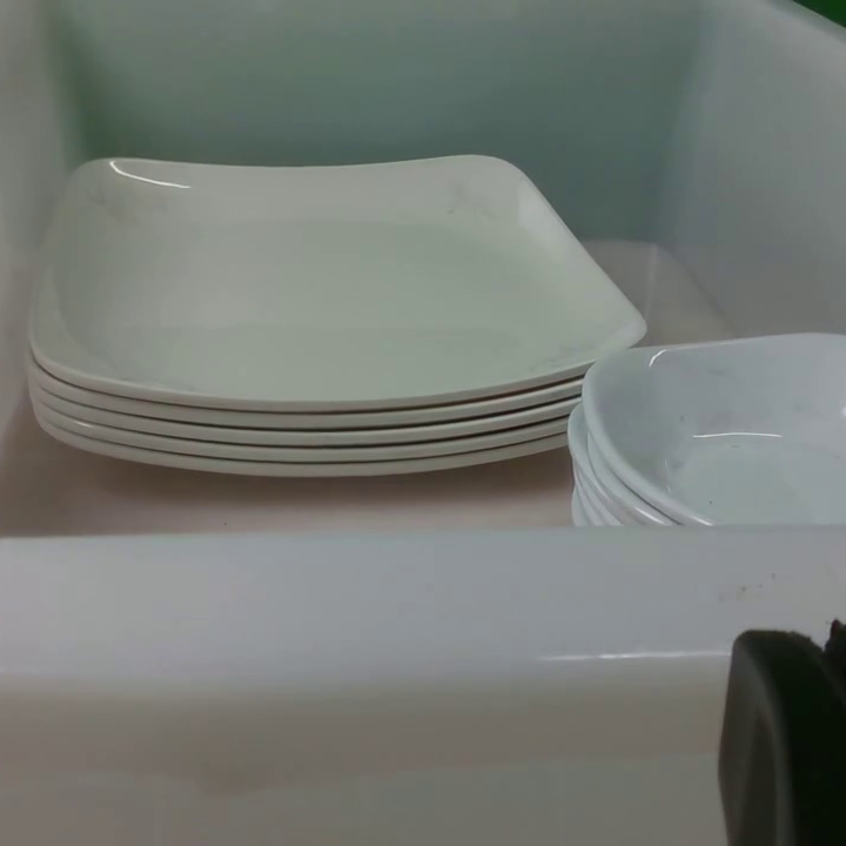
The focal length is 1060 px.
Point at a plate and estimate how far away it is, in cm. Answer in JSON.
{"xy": [366, 286], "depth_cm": 46.4}
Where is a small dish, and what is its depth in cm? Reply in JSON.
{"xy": [778, 430], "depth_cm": 34.3}
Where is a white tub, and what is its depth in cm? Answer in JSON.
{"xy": [361, 683], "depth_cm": 11.9}
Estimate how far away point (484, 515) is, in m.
0.370
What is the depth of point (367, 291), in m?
0.460
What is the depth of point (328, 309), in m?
0.448
